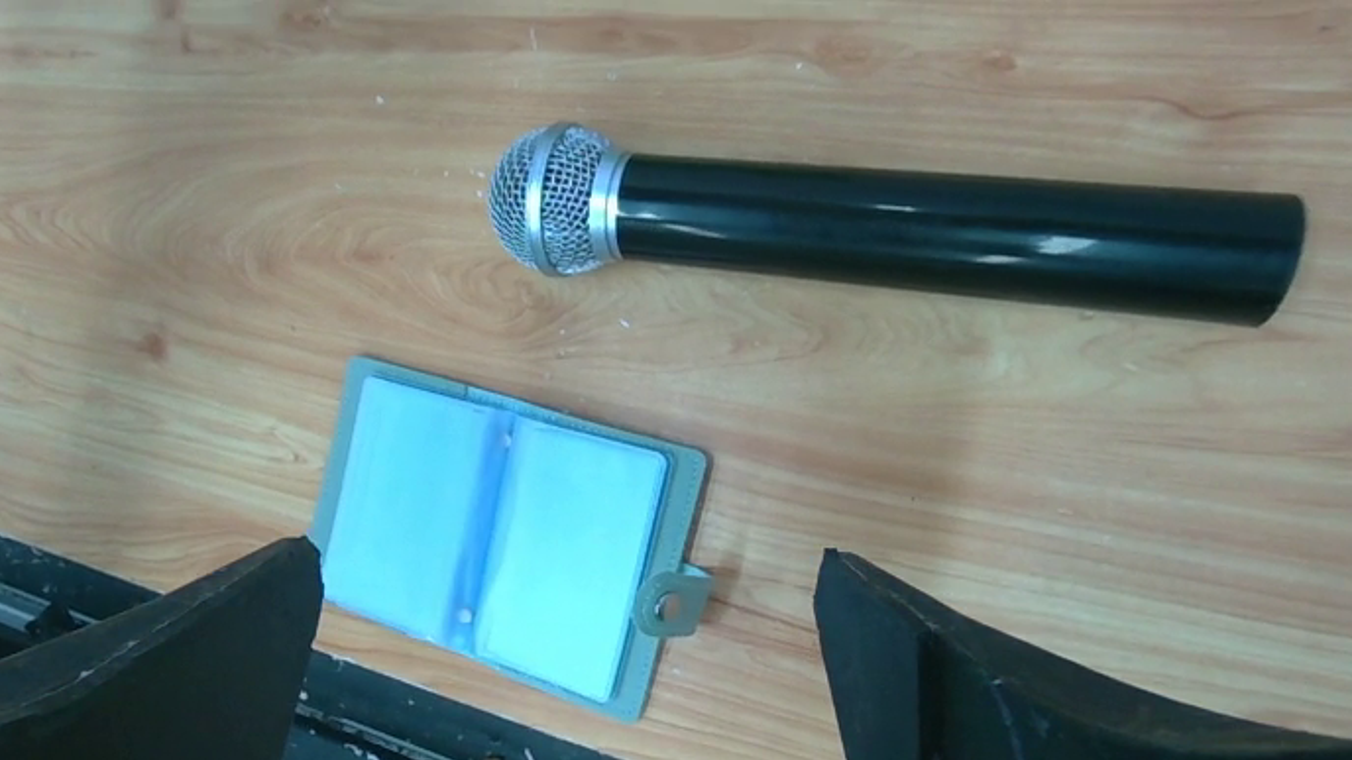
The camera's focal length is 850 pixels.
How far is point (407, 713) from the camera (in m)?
0.356
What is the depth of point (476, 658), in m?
0.329
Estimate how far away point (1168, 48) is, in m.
0.249
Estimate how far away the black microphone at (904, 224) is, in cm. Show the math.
Actual span ~ 22.6 cm
Endpoints: (489, 194), (1297, 253)
Apparent span = sqrt((1297 - 489)**2 + (253 - 194)**2) = 810 px
Depth = focal length * actual span / apparent span = 850 * 22.6 / 810 = 23.7 cm
